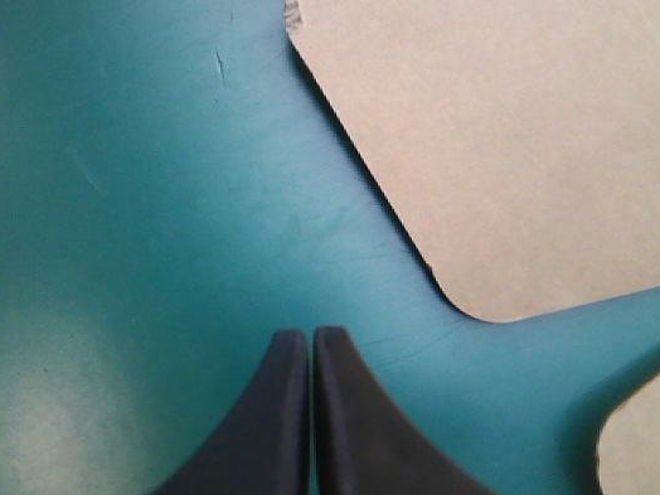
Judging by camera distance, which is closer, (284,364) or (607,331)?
(284,364)

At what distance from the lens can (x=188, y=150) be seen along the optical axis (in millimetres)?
182

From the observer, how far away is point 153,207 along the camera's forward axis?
18.0cm

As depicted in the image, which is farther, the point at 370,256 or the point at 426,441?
the point at 370,256

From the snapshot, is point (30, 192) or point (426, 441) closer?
point (426, 441)

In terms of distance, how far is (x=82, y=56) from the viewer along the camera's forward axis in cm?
18.4

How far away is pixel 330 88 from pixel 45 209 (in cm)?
9.1

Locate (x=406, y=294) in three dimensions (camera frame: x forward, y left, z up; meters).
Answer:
(0.179, -0.022, -0.013)

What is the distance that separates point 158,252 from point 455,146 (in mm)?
92

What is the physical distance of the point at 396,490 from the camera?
0.069 metres

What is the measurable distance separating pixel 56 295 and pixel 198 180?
52 mm

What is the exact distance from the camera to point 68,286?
0.177 m

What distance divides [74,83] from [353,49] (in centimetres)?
8.5

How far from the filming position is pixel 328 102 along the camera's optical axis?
0.607ft

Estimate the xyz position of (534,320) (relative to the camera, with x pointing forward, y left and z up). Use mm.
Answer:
(179, -57, -20)

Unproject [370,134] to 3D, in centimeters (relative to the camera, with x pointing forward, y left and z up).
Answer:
(18.2, -1.2, 3.4)

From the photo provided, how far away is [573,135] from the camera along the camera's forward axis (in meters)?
0.183

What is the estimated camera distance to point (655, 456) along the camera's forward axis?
0.173 meters

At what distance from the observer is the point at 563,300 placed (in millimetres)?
178

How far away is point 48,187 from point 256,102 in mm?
66

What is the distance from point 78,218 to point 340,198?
0.077 metres
